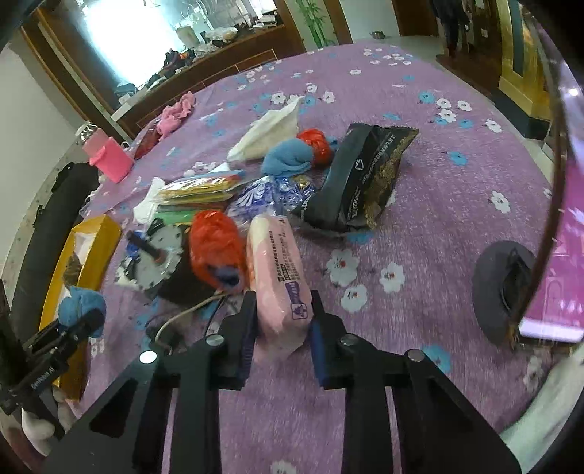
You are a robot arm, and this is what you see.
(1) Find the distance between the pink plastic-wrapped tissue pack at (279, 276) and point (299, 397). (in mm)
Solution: approximately 82 millimetres
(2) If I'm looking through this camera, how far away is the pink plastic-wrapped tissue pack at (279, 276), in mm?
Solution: approximately 109 millimetres
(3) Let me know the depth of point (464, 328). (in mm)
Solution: approximately 99 millimetres
